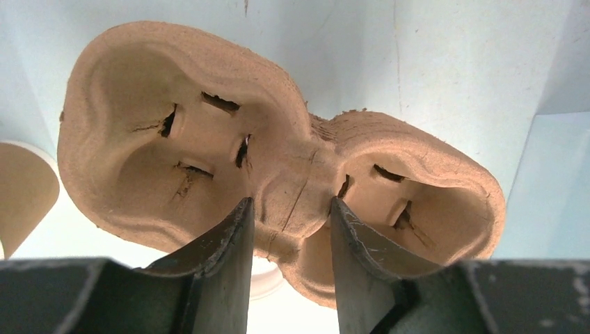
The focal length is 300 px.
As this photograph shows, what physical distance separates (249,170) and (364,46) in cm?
14.8

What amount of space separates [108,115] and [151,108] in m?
0.03

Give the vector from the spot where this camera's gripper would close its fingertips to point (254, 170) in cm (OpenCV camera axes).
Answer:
(-2.0, -1.6, 0.4)

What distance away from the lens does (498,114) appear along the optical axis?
280 millimetres

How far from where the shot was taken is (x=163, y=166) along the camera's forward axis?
0.17m

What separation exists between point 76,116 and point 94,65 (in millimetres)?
24

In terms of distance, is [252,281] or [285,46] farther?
[252,281]

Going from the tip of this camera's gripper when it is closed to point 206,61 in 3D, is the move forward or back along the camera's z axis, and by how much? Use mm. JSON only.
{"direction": "back", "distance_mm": 30}

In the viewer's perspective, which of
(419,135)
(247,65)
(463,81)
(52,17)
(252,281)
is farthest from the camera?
(252,281)

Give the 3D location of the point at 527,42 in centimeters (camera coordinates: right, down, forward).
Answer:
(19.8, -10.8, 25.4)

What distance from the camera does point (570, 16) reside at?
0.25m

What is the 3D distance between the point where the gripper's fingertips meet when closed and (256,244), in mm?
28

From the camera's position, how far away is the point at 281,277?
1.075ft

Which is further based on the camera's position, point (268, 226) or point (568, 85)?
point (568, 85)

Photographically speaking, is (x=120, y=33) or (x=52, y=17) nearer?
(x=120, y=33)

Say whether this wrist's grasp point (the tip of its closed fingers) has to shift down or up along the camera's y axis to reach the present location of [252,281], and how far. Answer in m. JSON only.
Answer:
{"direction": "down", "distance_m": 0.105}

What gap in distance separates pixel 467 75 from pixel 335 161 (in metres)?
0.20

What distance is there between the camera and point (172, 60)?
0.12 meters

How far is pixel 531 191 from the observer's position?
0.33 m

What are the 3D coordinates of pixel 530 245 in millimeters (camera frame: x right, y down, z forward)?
(285, 94, 361)

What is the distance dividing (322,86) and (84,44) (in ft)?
0.58

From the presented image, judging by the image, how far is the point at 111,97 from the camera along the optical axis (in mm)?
131

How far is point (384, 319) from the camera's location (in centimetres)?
5.9

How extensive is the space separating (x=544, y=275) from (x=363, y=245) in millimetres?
55

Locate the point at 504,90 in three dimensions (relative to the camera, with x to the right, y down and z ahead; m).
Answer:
(0.189, -0.071, 0.270)

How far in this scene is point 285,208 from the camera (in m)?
0.14

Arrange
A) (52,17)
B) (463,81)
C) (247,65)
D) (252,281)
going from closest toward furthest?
(247,65)
(52,17)
(463,81)
(252,281)
